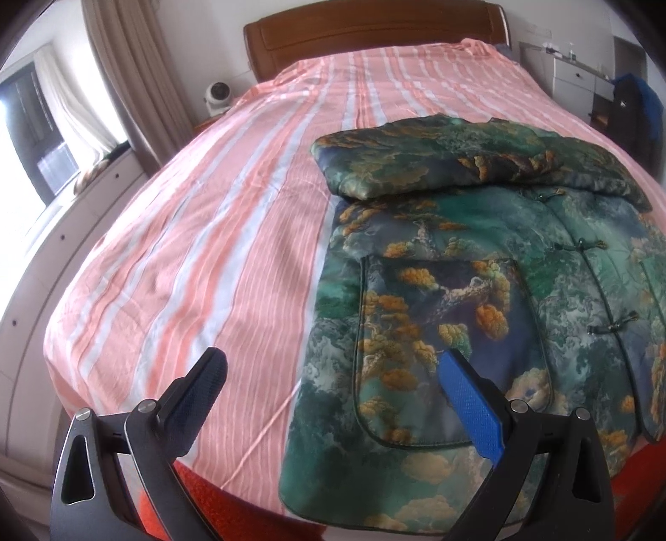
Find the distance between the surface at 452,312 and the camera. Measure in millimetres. Depth: 168 millimetres.
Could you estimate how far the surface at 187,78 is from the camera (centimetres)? 155.2 centimetres, roughly.
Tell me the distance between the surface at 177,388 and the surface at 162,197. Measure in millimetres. roughly 574 millimetres
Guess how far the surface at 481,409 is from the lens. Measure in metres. It's roughly 0.066 metres from the lens.
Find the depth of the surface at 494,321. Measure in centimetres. Depth: 15.7 centimetres.
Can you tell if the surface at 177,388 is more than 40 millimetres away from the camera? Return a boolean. true
